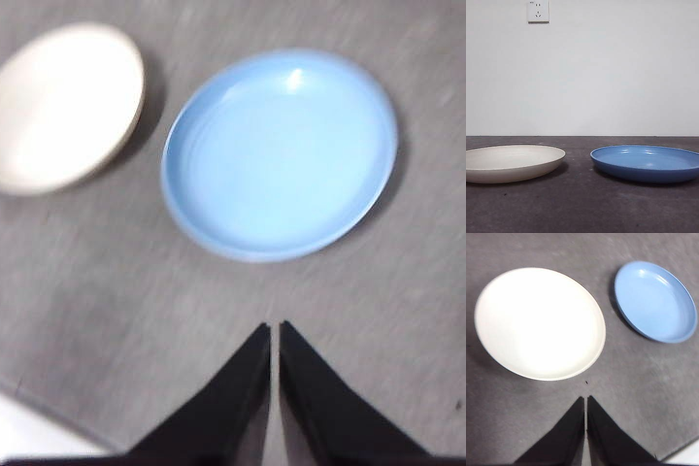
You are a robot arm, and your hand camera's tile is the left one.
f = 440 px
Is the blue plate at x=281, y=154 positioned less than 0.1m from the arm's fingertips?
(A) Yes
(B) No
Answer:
B
